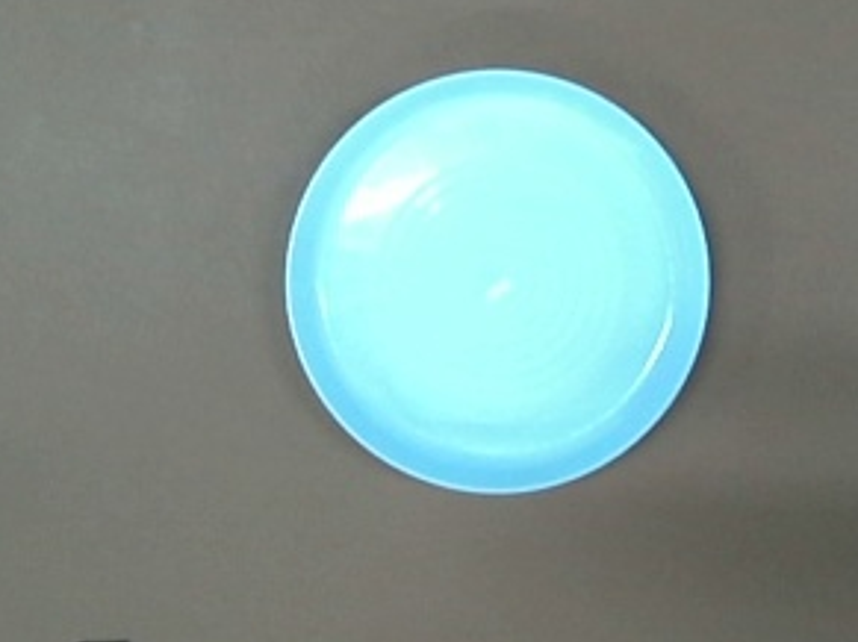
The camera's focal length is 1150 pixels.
> Measure the width of the light blue plate seen at (x=496, y=269) from the image. Roughly is fine.
Approx. 19 cm
> The light blue plate seen at (x=496, y=269) — depth? Roughly is fine.
Approx. 51 cm
